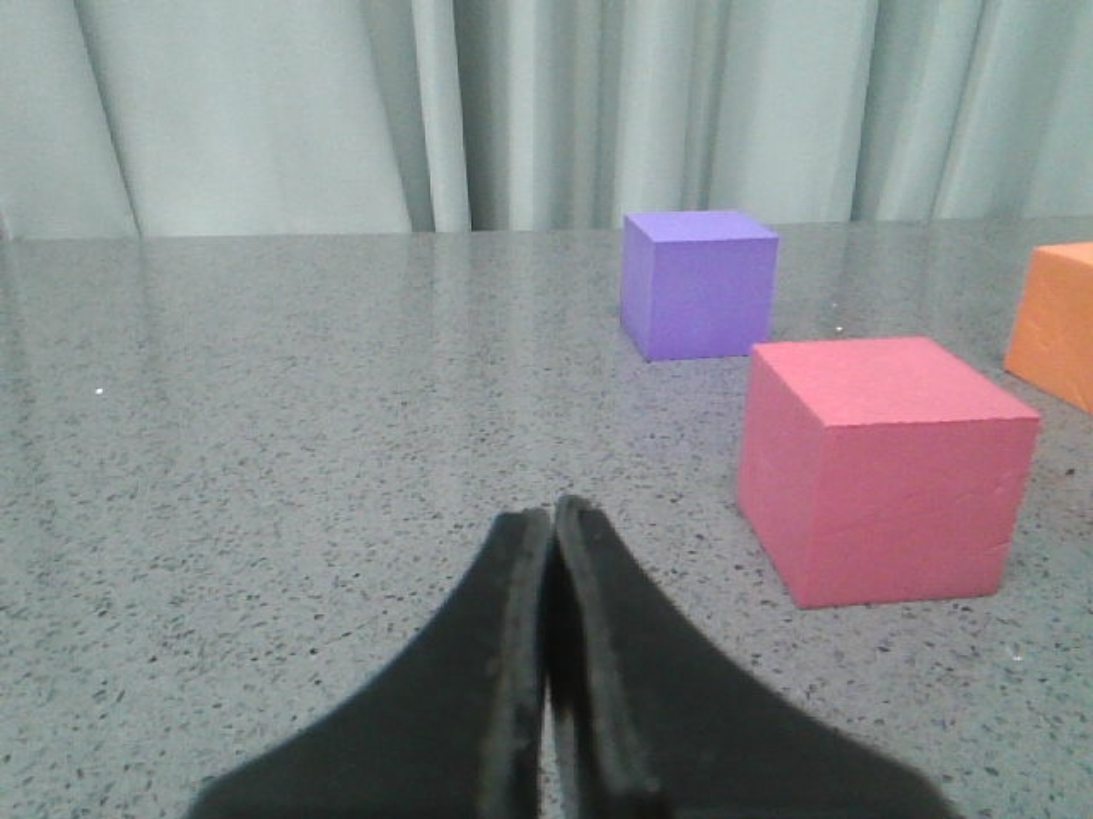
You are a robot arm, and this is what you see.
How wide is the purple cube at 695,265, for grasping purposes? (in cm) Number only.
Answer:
7.7
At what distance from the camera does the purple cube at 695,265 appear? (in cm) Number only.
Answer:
39.1
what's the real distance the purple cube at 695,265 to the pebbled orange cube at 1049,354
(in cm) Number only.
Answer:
15.9
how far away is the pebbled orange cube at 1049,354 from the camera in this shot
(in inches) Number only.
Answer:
14.7
